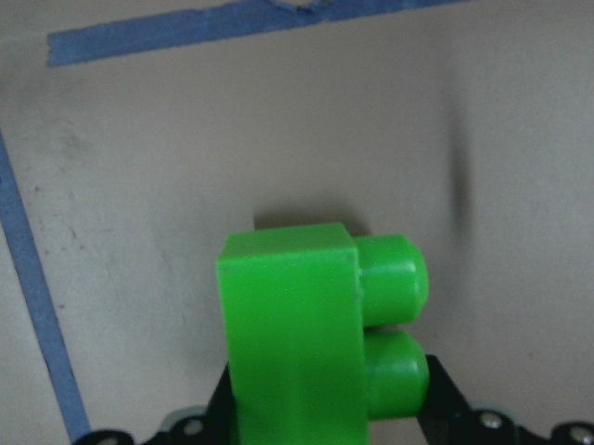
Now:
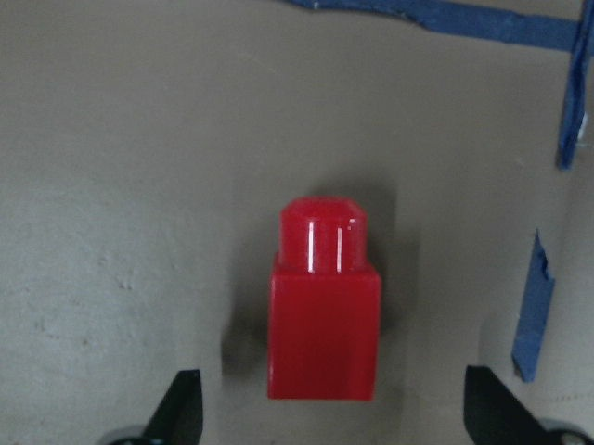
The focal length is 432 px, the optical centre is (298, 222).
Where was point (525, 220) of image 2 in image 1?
out of view
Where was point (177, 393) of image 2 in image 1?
on the gripper
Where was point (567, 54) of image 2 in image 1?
out of view
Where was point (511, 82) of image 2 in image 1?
out of view
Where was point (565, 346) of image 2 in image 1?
out of view
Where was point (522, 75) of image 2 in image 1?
out of view
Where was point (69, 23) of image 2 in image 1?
out of view
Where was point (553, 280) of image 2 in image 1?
out of view
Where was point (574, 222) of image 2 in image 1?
out of view
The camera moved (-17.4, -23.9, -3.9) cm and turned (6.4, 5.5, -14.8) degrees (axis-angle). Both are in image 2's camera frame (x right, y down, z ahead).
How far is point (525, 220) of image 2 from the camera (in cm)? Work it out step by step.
In image 1: out of view, so can't triangulate
Depth by eye ≈ 15.1 cm
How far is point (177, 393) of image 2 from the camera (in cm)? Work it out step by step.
In image 1: it moves with the camera, so can't triangulate
Depth by eye ≈ 12.8 cm
